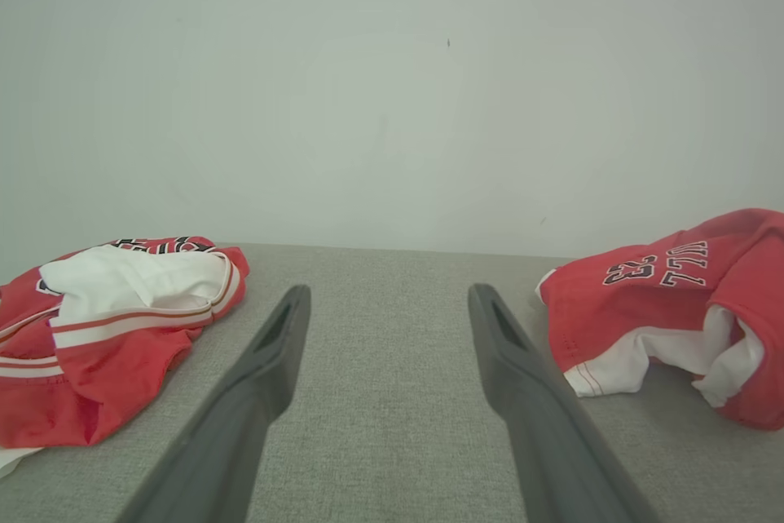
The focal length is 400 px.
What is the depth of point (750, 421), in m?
0.24
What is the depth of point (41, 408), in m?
0.23
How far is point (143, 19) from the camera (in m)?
0.52
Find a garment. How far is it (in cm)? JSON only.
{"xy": [711, 331], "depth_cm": 22.8}
